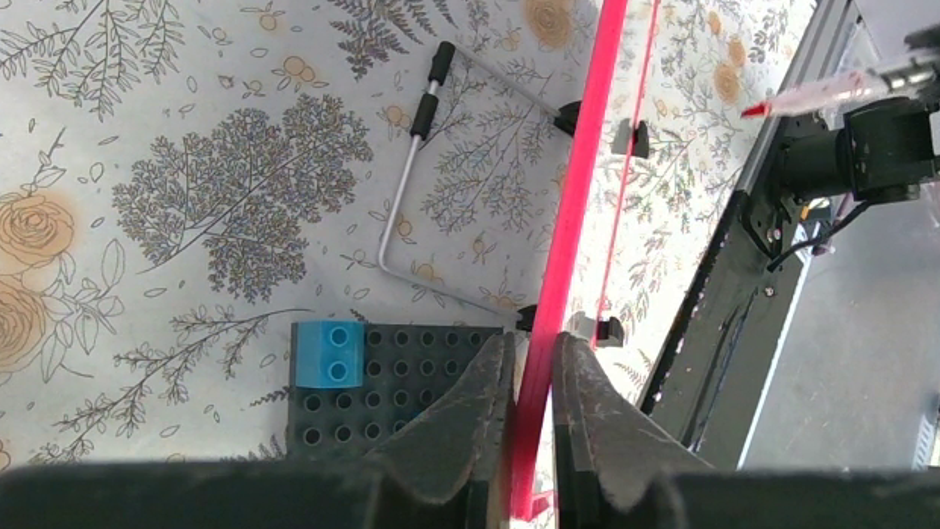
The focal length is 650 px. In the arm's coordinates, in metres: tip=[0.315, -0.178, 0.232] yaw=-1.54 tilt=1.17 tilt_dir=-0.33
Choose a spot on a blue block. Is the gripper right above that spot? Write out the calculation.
Blue block: pixel (331, 338)
Spot straight below the gripper: (255, 366)
Error right in the picture ≈ 0.026 m
Error up in the picture ≈ 0.013 m
Picture right, in the arm's axes = (cos(yaw), sin(yaw)) = (cos(-1.54), sin(-1.54)) = (0.031, -1.000)
Picture up, in the arm's axes = (-sin(yaw), cos(yaw)) = (1.000, 0.031)
Move = error right · picture right + error up · picture up = 0.026 · (0.031, -1.000) + 0.013 · (1.000, 0.031) = (0.014, -0.026) m
Goal = tip + move = (0.315, -0.178) + (0.014, -0.026) = (0.329, -0.204) m
Length of the move = √(0.014² + (-0.026)²) = 0.030 m
Lined up (within 0.02 m)? 0.030 ≥ 0.02, so no
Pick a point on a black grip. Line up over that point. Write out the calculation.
Black grip: pixel (425, 115)
Spot straight below the gripper: (255, 366)
Error right in the picture ≈ 0.083 m
Error up in the picture ≈ 0.148 m
Picture right, in the arm's axes = (cos(yaw), sin(yaw)) = (cos(-1.54), sin(-1.54)) = (0.031, -1.000)
Picture up, in the arm's axes = (-sin(yaw), cos(yaw)) = (1.000, 0.031)
Move = error right · picture right + error up · picture up = 0.083 · (0.031, -1.000) + 0.148 · (1.000, 0.031) = (0.151, -0.078) m
Goal = tip + move = (0.315, -0.178) + (0.151, -0.078) = (0.466, -0.256) m
Length of the move = √(0.151² + (-0.078)²) = 0.170 m
Lined up already (within 0.02 m)? 0.170 ≥ 0.02, so no
